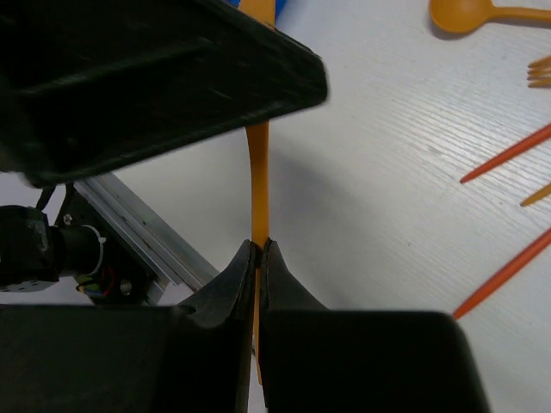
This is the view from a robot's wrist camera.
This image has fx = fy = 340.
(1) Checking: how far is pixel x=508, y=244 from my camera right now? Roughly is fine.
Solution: 0.24 meters
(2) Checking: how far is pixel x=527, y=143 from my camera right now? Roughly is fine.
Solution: 0.24 meters
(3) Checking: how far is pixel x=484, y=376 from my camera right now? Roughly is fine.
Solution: 0.25 meters
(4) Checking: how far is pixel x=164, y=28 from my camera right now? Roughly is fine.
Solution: 0.09 meters
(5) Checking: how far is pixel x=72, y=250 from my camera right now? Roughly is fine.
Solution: 0.39 meters
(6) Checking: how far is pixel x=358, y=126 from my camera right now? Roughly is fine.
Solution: 0.30 meters
